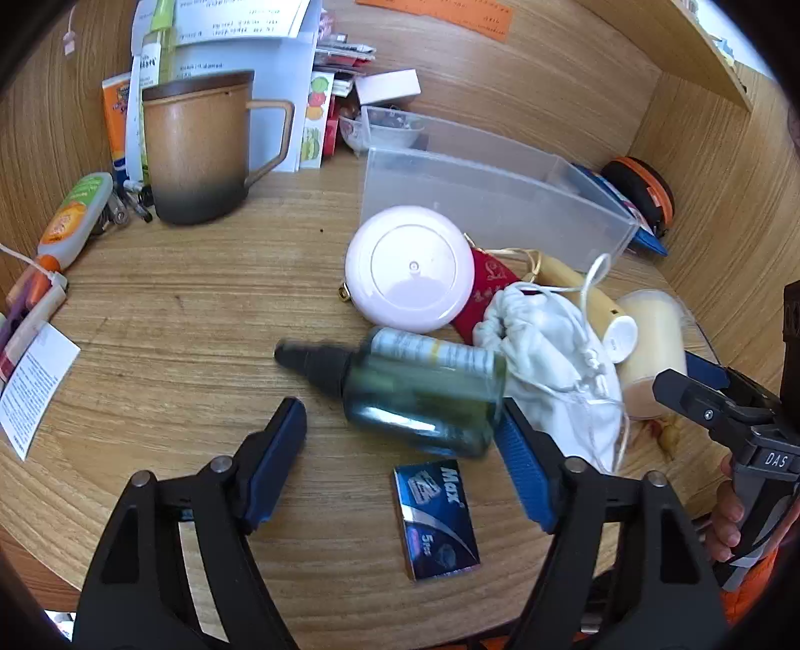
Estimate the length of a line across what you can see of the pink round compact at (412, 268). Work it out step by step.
Actual size ≈ 6.3 cm
Endpoints: (346, 254), (473, 281)
Size in the image = √((473 - 346)² + (281 - 254)²) = 130 px
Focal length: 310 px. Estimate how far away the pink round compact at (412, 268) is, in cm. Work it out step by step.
Depth = focal length × actual size / size in the image = 310 × 6.3 / 130 = 15.0 cm
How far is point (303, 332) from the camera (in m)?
0.152
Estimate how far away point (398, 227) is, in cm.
14.2
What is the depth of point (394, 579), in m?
0.085
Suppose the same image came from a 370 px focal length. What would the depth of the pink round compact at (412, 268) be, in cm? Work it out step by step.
Depth = focal length × actual size / size in the image = 370 × 6.3 / 130 = 17.9 cm
